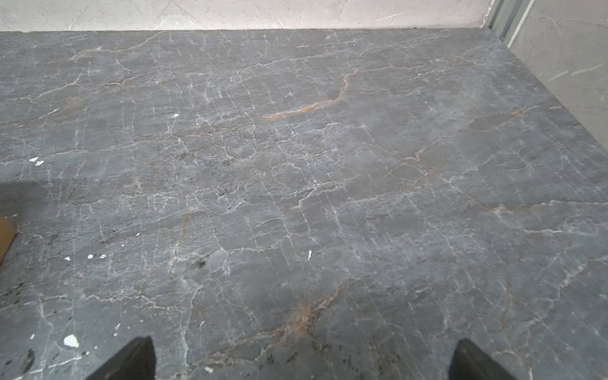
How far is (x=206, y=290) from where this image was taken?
0.588 feet

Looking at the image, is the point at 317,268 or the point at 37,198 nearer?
the point at 317,268

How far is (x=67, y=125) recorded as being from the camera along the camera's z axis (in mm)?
263

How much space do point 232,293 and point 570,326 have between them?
192 mm

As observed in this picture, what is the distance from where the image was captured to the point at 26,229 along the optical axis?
20.2 cm

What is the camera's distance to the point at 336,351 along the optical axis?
16.2cm

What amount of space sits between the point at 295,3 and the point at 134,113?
0.25m

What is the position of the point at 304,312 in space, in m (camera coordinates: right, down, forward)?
(0.000, 0.065, 0.173)

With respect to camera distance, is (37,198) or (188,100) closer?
(37,198)

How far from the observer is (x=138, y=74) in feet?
1.02

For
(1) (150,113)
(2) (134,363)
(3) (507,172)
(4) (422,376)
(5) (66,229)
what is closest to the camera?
(2) (134,363)

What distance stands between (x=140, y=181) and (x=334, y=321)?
16.8 cm

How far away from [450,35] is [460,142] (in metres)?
0.19

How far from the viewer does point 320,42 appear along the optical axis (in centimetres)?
35.9

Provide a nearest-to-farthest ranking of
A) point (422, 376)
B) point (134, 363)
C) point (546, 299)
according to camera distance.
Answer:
point (134, 363) → point (422, 376) → point (546, 299)

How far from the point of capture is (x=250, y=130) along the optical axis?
263 mm

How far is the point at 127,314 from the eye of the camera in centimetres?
17.1

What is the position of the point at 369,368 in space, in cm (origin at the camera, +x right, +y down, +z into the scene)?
(3.3, 8.5, 15.7)

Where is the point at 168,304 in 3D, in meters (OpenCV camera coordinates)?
(-0.077, 0.061, 0.175)

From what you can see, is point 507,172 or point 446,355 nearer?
point 446,355

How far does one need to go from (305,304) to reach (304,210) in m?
0.06

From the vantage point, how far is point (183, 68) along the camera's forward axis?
0.32 m

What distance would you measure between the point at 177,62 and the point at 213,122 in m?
0.11
